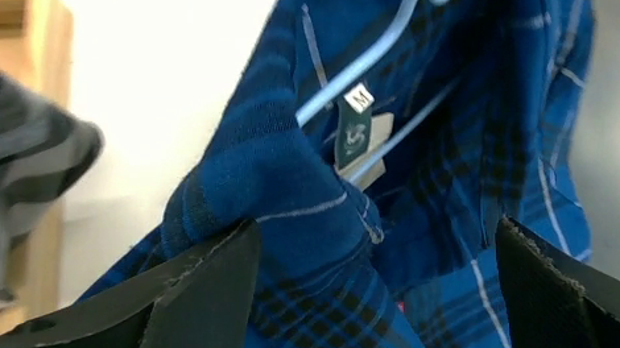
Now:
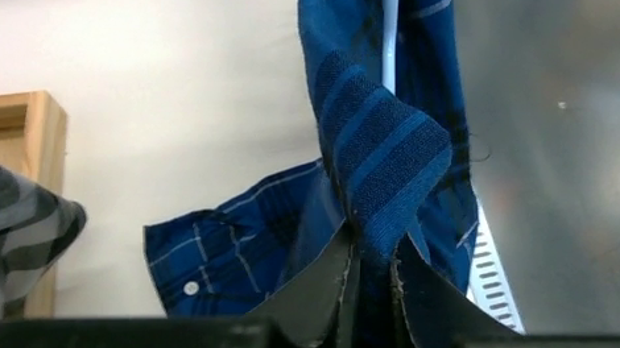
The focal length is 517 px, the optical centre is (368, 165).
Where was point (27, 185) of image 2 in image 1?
[36, 103]
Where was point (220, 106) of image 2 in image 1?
[254, 18]
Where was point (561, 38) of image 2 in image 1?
out of view
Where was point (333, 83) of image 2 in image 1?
moved
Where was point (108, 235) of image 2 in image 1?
[124, 160]
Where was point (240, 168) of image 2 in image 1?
hidden
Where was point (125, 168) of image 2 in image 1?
[142, 84]
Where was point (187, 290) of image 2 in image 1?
hidden
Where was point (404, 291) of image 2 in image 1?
on the gripper
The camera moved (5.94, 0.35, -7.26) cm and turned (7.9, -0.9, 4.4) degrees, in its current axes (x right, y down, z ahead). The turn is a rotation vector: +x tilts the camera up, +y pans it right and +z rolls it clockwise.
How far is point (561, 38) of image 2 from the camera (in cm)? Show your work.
Match in image 1: out of view, so can't triangulate
Depth by eye ≈ 67.9 cm
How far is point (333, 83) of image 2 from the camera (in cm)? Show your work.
Match in image 1: it moved, so can't triangulate
Depth by eye ≈ 13.1 cm
